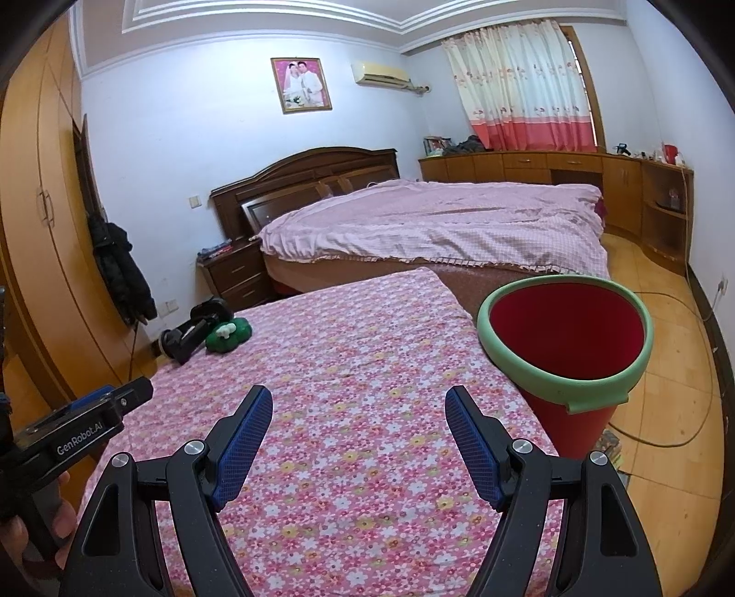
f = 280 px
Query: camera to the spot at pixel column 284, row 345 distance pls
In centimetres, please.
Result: 42.8 cm
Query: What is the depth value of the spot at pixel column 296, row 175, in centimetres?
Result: 222.1 cm
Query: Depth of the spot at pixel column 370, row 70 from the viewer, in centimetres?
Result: 224.8 cm
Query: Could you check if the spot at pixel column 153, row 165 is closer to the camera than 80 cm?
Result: No
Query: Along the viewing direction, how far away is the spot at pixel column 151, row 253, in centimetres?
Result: 162.6 cm
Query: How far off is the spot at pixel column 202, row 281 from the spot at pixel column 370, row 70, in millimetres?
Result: 2768 mm
